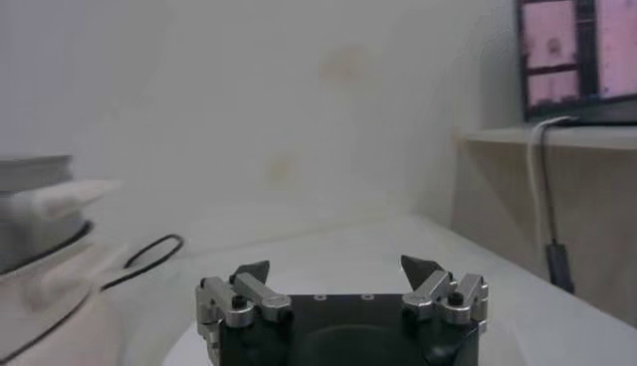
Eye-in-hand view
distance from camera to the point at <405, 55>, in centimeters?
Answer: about 66.4cm
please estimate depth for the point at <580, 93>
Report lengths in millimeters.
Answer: about 663mm
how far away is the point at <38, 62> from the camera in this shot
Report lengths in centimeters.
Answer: about 52.8cm
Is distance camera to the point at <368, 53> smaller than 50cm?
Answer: no
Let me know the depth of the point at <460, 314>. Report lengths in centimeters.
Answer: about 14.1cm
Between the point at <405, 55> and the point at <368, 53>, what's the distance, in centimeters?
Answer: about 8.0cm
